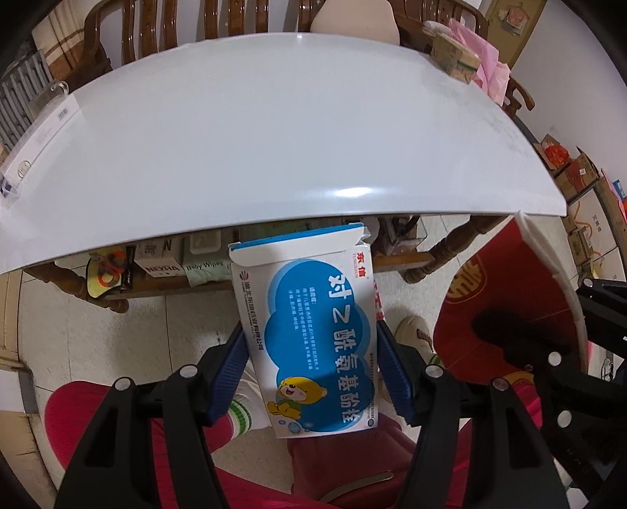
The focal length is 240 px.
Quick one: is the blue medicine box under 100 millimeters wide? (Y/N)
Y.
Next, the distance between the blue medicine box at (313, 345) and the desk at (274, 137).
About 166 millimeters.
